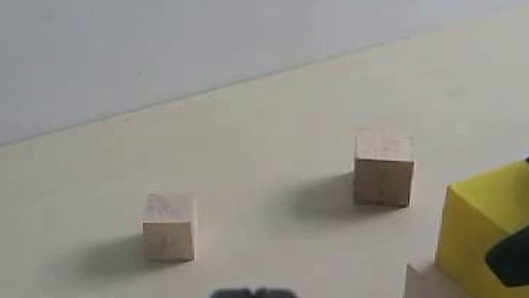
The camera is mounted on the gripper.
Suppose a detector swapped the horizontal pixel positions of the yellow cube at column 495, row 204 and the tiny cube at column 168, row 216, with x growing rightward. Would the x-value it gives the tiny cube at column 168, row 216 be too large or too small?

too large

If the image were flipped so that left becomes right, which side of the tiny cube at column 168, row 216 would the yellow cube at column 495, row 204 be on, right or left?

left

